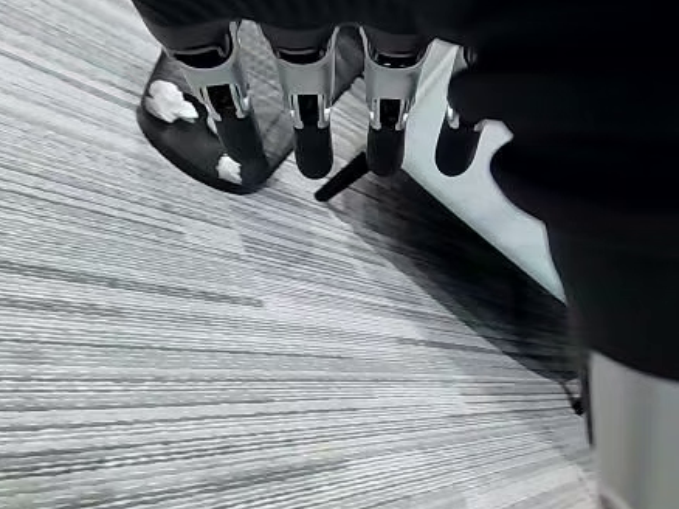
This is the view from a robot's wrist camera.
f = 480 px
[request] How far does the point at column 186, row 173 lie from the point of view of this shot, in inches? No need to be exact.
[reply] Around 21 in
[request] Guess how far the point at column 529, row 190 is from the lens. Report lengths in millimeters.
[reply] Around 66 mm
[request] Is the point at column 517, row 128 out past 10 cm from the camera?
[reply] No
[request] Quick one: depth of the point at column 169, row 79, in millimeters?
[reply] Around 562 mm
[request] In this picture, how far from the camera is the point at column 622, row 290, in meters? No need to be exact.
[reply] Around 0.06 m
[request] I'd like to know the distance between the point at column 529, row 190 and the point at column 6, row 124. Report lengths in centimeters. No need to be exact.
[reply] Around 46 cm
